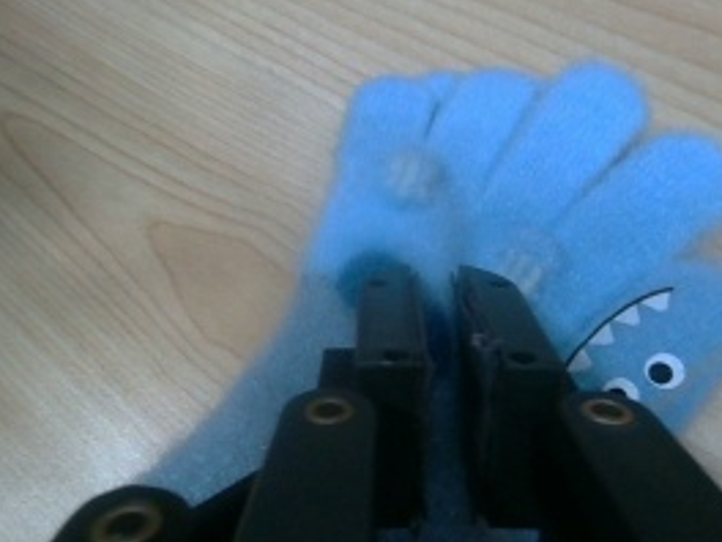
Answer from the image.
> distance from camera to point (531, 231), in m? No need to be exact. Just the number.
0.10
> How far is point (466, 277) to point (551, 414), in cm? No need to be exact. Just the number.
3
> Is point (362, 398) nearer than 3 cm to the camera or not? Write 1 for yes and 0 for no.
0
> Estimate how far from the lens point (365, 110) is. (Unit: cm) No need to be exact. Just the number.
13
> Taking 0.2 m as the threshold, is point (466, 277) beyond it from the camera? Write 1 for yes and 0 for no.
0
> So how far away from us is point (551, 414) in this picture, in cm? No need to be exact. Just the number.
7
